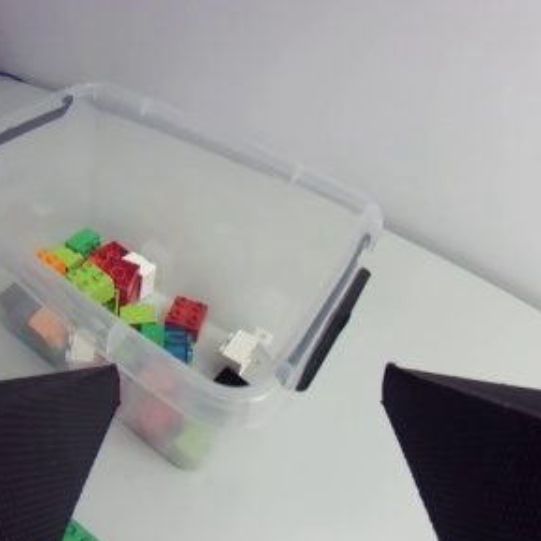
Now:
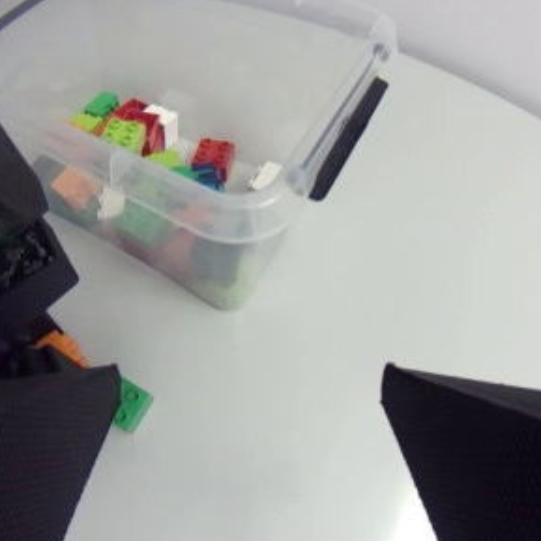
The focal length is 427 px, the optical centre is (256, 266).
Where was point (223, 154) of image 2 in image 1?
[197, 315]
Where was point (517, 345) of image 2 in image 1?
hidden
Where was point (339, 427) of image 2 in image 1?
out of view
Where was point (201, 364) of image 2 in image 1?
[156, 519]
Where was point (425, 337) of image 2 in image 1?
[381, 506]
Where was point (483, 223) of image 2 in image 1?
hidden
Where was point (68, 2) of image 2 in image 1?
[71, 126]
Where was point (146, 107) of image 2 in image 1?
[127, 254]
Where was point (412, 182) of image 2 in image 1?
[376, 355]
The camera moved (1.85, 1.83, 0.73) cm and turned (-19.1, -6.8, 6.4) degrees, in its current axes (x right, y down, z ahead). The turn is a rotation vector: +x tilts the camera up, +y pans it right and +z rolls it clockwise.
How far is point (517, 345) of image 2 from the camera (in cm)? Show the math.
Same point in image 1: hidden, so can't triangulate
Depth ~ 31.8 cm
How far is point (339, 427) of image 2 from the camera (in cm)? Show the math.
Same point in image 1: out of view, so can't triangulate
Depth ~ 28.7 cm
